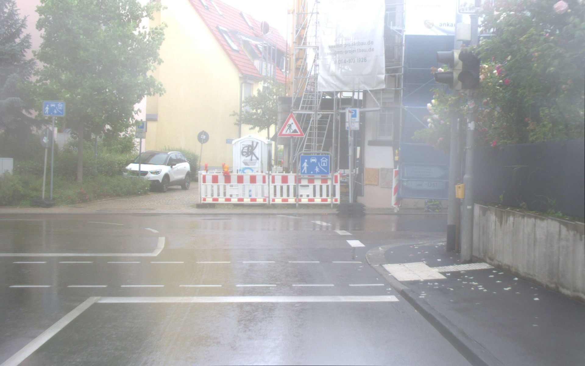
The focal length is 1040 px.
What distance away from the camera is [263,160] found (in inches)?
1291

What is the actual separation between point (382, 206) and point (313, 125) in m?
5.22

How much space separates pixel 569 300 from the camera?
10.7 metres

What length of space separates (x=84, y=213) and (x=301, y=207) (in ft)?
21.3

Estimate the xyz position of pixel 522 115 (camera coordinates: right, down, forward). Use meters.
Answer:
(3.24, -0.89, 14.59)

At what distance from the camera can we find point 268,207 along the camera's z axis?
32.0 meters

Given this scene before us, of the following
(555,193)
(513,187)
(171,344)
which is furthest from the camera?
(513,187)

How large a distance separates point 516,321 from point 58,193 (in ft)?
84.8

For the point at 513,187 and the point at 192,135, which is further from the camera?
the point at 192,135

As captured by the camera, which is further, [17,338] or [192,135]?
[192,135]

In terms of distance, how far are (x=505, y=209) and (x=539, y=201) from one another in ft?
5.48

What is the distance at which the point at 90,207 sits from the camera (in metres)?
32.3

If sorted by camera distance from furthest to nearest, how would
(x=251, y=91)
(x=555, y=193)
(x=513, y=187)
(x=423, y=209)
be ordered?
(x=251, y=91) → (x=423, y=209) → (x=513, y=187) → (x=555, y=193)

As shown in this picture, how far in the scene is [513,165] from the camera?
1390 cm

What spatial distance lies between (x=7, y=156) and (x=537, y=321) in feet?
112

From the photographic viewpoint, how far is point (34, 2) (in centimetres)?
4390

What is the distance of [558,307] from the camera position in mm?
10172

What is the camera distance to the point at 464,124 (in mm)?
16213

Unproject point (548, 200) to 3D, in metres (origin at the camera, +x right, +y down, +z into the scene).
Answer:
(2.97, 0.25, 11.99)

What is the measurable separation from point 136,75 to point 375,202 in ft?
29.4

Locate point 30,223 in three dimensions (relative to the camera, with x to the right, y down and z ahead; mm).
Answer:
(-8216, 1387, 33036)

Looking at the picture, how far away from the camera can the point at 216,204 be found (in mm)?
32157

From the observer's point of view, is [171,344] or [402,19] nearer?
[171,344]
